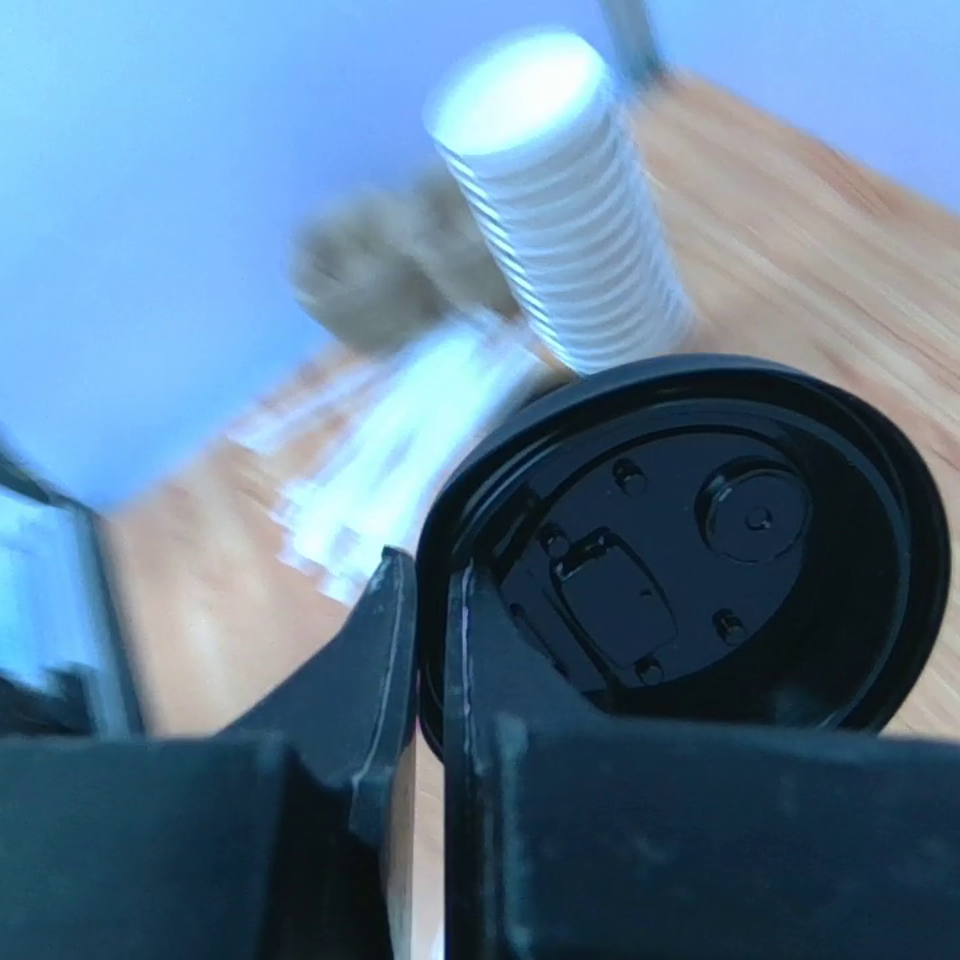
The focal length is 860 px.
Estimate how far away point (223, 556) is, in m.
0.728
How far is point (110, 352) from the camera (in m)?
0.804
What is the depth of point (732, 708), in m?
0.161
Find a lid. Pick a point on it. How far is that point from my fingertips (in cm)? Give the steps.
Where the fingertips would meet: pixel (426, 576), depth ≈ 14.9 cm
Lid: pixel (692, 511), depth ≈ 14.8 cm
Forward = object depth - fingertip depth = 14.8 - 14.9 = -0.1 cm
Right of the fingertips ≈ 4.6 cm
Down from the fingertips ≈ -1.1 cm
Total distance = √(forward² + right² + down²) = √((-0.1)² + 4.6² + (-1.1)²) = 4.7 cm
